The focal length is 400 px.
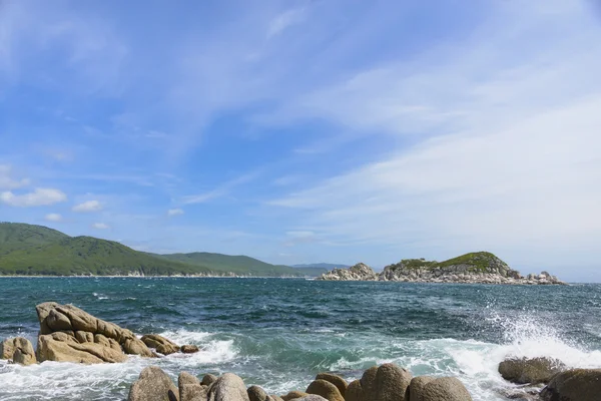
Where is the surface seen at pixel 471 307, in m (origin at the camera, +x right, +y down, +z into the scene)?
(22.95, 14.33, 53.94)

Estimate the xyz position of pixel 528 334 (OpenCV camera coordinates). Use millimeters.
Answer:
(17864, 10483, 31469)

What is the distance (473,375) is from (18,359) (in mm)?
22288

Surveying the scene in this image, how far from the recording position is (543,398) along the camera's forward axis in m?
14.1

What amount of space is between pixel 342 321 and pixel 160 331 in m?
16.3

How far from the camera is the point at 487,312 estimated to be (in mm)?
47688

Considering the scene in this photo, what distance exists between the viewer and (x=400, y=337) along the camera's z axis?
2914 centimetres

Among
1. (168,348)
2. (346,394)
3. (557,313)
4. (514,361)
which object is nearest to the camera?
(346,394)

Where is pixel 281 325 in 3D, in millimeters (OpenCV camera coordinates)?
(-1607, 10815, 34812)

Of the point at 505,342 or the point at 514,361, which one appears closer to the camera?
the point at 514,361

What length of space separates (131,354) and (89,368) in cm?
393

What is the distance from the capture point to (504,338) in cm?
2984

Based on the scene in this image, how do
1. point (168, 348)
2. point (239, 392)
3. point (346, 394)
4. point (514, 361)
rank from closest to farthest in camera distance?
point (239, 392), point (346, 394), point (514, 361), point (168, 348)

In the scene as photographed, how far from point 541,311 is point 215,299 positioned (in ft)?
152

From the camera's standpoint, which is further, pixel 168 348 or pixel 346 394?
pixel 168 348

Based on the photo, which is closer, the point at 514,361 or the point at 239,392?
the point at 239,392

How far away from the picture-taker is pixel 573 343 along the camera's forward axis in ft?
90.1

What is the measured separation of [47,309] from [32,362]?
6.35 m

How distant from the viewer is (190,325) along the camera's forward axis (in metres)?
34.3

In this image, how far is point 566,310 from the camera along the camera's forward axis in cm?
5297

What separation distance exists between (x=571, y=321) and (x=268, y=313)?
31039mm

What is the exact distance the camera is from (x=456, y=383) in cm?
1060

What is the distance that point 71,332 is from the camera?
78.6ft
